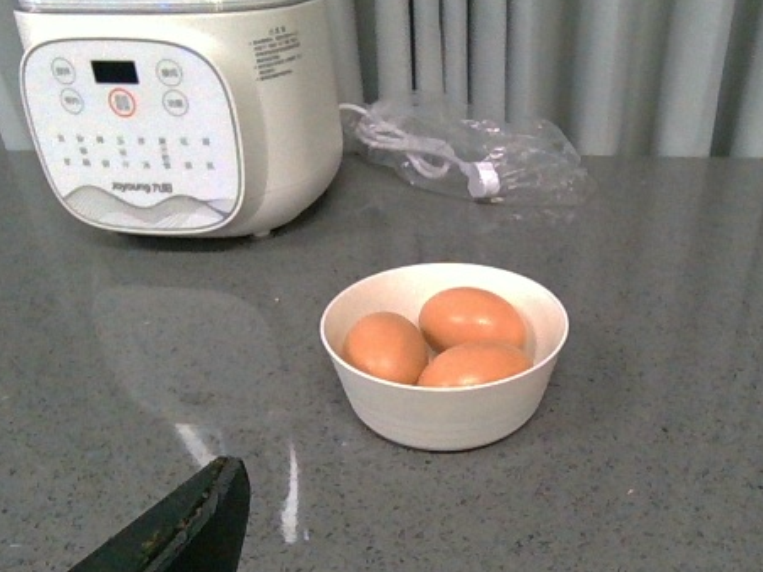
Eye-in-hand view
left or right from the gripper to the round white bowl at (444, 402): Left.
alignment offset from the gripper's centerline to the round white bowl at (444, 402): Left: 0.5 in, then down: 4.0 in.
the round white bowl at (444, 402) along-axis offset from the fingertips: 6.1 in.
